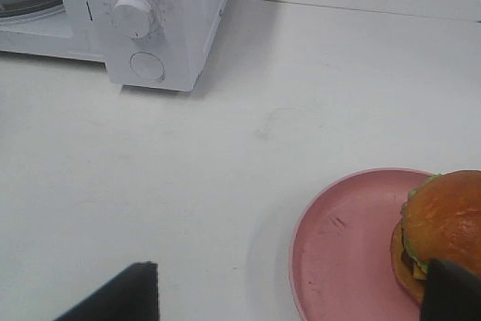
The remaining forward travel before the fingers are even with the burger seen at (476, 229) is 185 mm.
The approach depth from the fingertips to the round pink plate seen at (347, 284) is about 229 mm.
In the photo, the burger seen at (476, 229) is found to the right of the gripper.
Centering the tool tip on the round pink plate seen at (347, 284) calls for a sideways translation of 52 mm right.
